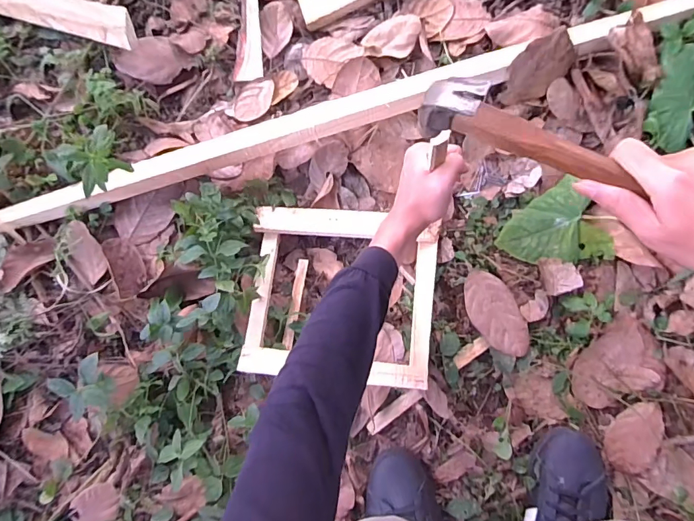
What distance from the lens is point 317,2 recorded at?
2.314ft

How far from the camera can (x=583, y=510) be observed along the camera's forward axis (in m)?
0.55

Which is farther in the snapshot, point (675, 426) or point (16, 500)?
point (16, 500)

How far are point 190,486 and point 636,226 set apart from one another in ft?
2.13

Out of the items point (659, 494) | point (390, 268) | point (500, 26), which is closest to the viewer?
point (390, 268)

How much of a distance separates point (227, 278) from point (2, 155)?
37.0cm

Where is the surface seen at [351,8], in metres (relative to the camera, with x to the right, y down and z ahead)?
(0.008, -0.408, 0.707)

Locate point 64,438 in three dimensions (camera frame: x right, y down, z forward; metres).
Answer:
(-0.426, 0.267, 0.659)

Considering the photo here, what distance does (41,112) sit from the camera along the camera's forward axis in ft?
2.17

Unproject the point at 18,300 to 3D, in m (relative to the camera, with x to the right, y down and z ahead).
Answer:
(-0.488, 0.059, 0.649)

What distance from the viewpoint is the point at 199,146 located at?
0.66 m

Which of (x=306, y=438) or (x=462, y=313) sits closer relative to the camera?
(x=306, y=438)

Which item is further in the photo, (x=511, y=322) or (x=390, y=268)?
(x=511, y=322)

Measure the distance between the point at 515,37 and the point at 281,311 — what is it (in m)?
0.54

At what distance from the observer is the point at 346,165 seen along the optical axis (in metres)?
0.69

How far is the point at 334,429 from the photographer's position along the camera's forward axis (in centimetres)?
38.9

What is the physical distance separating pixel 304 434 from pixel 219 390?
0.32 meters

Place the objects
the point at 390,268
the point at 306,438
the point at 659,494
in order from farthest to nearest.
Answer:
the point at 659,494 → the point at 390,268 → the point at 306,438

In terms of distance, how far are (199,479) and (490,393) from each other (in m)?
0.44

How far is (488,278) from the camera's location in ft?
2.10

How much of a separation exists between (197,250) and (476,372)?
0.44 m

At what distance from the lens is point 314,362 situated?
1.335ft

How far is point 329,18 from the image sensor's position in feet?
2.33
